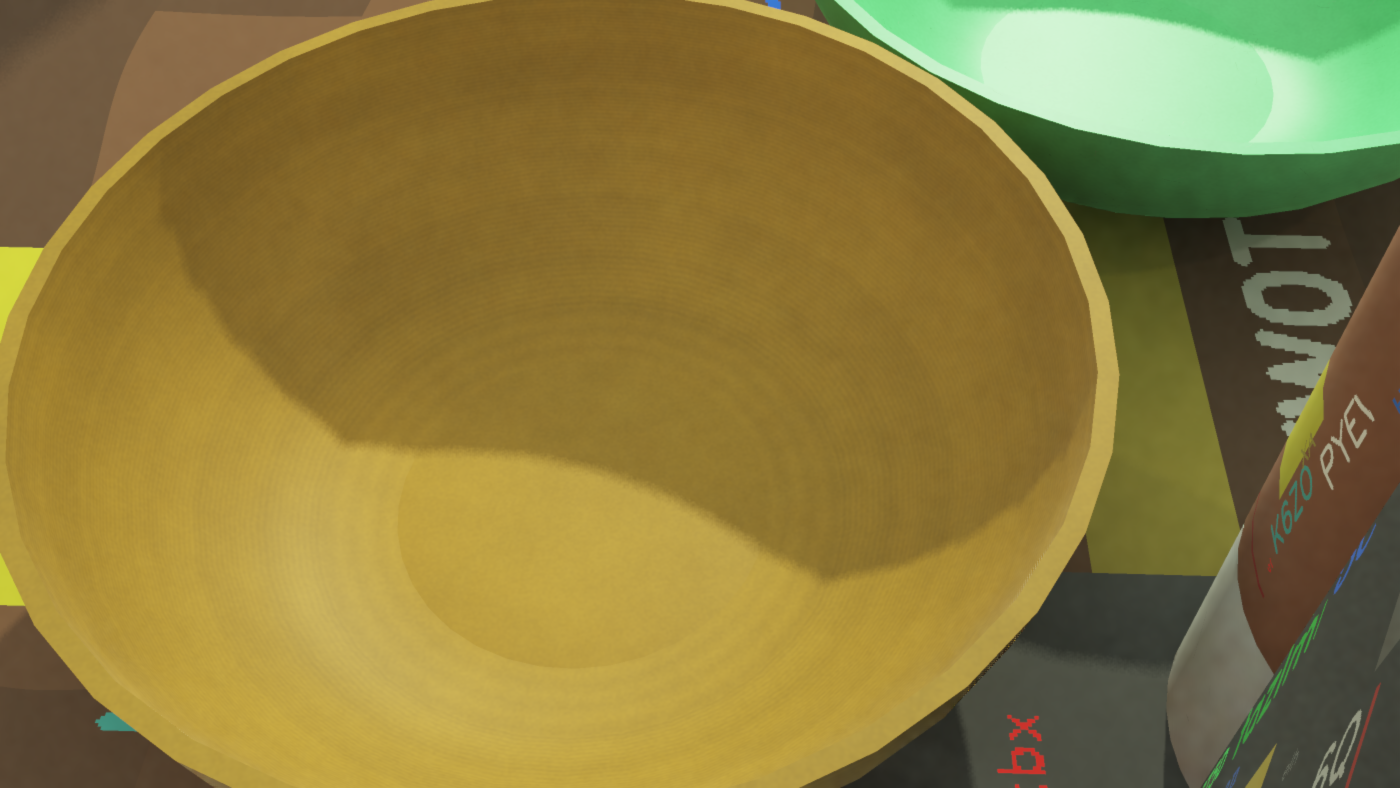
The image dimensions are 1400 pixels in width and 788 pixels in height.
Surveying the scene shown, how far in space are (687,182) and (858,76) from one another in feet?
0.136

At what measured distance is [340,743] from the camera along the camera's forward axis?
20.4 centimetres

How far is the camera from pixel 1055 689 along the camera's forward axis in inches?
9.00

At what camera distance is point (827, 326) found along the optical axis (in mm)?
262

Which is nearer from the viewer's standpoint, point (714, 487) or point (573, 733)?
point (573, 733)

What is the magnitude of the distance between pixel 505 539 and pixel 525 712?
3.4 centimetres

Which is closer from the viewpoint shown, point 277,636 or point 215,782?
point 215,782

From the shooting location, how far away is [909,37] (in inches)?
12.66

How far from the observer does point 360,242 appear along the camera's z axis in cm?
26.5

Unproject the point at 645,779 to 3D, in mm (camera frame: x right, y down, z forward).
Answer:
(-8, 56, 203)

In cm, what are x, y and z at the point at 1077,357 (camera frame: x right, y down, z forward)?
(5.6, -0.5, 20.9)

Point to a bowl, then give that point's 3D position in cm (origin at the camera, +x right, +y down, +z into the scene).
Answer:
(554, 406), at (-2.7, 0.2, 26.2)

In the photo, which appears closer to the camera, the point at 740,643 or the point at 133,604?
the point at 133,604

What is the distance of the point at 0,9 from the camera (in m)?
0.348

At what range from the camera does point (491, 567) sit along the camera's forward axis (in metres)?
0.239

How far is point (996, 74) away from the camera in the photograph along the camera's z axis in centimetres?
32.2

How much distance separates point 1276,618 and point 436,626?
129mm

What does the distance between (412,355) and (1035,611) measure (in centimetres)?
13.7
